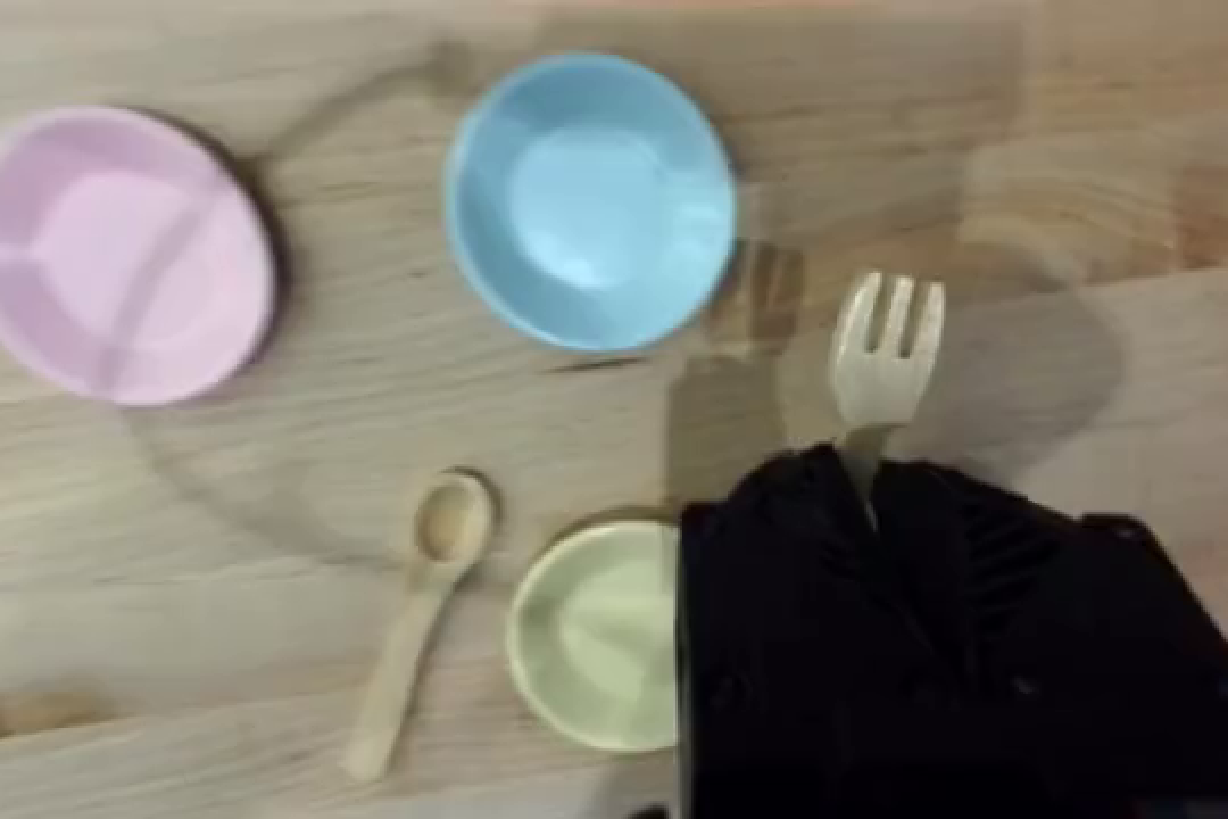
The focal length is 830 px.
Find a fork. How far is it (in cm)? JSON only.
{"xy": [883, 408], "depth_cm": 17.7}
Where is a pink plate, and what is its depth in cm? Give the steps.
Location: (110, 226)
Edges: (15, 357), (215, 157)
Span in pixels = √((215 − 15)² + (357 − 157)²) = 283 px
Real span ≈ 7.9 cm
Distance = focal length × real span / span in pixels = 830 × 7.9 / 283 = 23.2 cm
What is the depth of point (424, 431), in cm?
25.1
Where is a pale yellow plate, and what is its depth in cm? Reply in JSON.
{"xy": [590, 629], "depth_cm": 26.6}
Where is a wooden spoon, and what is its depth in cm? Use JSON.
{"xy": [453, 522], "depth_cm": 25.8}
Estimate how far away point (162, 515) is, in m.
0.25
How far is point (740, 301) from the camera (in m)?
0.25
